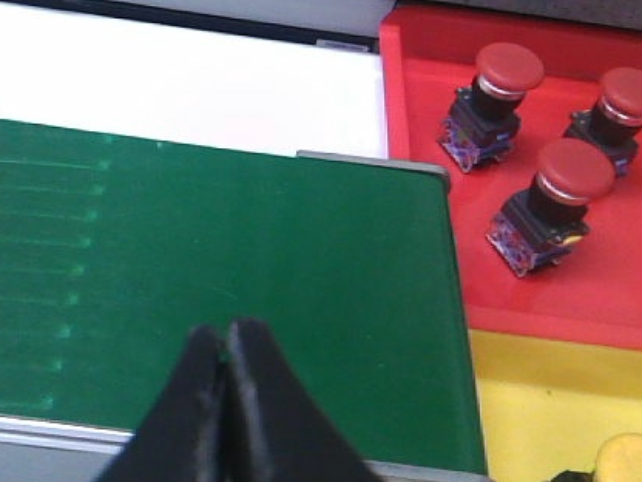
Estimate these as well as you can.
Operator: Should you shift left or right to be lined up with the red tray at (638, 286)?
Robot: From what I can see, right.
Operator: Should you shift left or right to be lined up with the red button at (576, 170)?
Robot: From what I can see, right.
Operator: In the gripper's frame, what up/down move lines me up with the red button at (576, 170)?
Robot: Move the gripper 6 centimetres down.
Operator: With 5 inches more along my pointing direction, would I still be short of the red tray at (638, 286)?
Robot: yes
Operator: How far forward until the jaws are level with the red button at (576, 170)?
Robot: Around 26 centimetres to go.
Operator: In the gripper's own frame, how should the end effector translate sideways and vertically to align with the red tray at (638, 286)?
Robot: Move 23 centimetres right and 14 centimetres down.
